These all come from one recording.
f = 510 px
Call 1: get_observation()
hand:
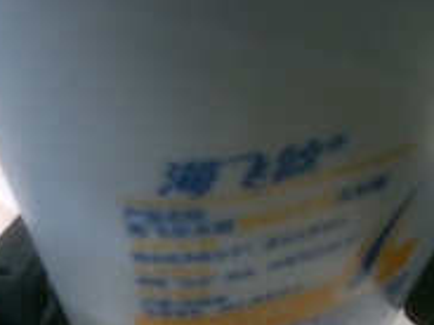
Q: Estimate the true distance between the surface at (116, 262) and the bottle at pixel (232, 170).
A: 0.7 inches
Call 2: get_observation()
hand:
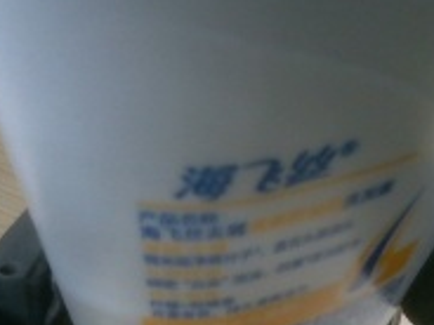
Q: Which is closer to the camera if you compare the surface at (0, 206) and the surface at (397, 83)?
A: the surface at (397, 83)
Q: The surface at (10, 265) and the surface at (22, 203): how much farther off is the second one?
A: 6.4 inches
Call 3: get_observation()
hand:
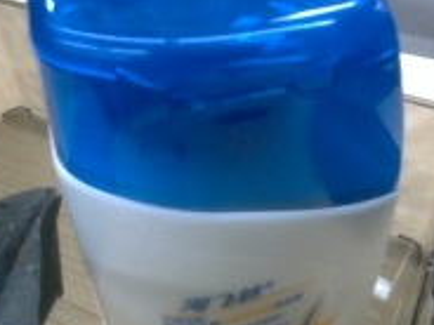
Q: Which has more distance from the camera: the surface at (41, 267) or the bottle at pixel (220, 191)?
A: the surface at (41, 267)
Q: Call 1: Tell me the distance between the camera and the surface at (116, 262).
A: 2.1 inches
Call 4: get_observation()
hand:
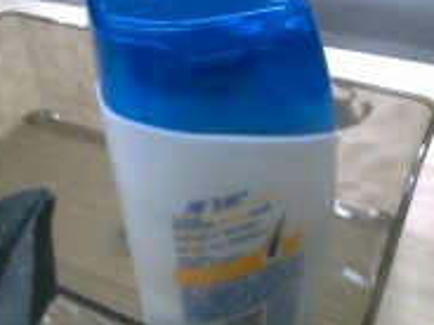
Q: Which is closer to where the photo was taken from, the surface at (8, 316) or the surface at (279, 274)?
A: the surface at (8, 316)
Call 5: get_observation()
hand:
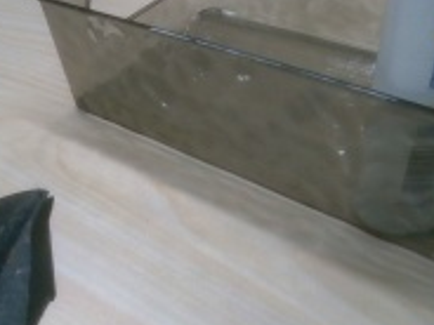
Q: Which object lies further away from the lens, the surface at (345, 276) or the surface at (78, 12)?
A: the surface at (78, 12)
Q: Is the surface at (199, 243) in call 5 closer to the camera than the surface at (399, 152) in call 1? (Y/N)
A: N
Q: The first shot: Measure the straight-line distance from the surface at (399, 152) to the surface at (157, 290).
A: 1.1 inches
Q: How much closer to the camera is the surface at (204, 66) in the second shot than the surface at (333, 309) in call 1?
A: 0.9 inches
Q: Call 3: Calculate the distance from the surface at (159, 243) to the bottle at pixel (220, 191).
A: 0.5 inches
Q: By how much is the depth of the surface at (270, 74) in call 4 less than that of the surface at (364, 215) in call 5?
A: 5.1 inches
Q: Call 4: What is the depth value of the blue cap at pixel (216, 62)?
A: 3.6 inches
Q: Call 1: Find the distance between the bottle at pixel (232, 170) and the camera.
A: 1.8 inches
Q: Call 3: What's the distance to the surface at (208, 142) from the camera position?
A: 2.3 inches
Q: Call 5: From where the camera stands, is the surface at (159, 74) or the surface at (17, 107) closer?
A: the surface at (159, 74)
